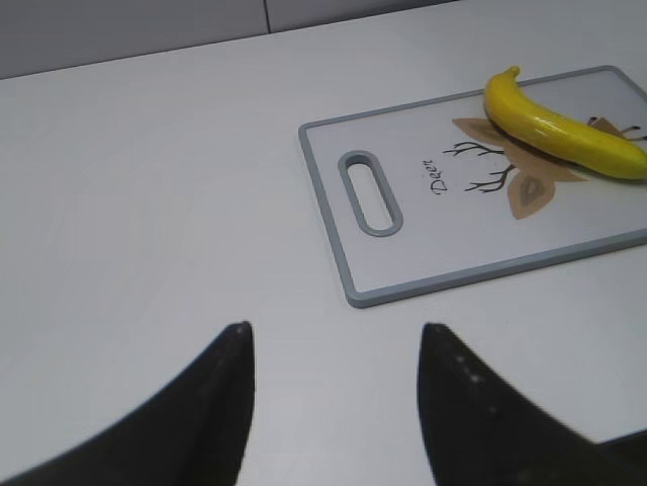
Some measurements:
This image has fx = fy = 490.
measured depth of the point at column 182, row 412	8cm.
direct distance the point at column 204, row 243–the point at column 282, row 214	7cm.
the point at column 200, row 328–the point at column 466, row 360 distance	32cm.
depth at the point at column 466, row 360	10cm.
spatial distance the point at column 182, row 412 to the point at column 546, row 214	41cm.
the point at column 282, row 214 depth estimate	45cm.
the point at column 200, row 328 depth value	38cm.
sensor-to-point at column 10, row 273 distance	43cm.
